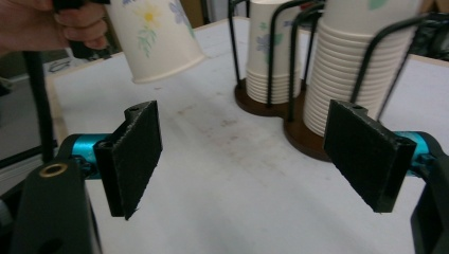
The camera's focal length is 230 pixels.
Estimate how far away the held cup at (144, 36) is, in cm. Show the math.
Real size ≈ 5.7 cm
Opposite edges: (121, 45), (187, 20)
Apparent size = sqrt((187 - 121)^2 + (45 - 20)^2) = 71 px
Depth = focal length * real size / apparent size = 230 * 5.7 / 71 = 18.5 cm
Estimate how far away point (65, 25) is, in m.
0.237
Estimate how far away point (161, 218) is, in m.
0.202
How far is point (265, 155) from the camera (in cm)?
24.8
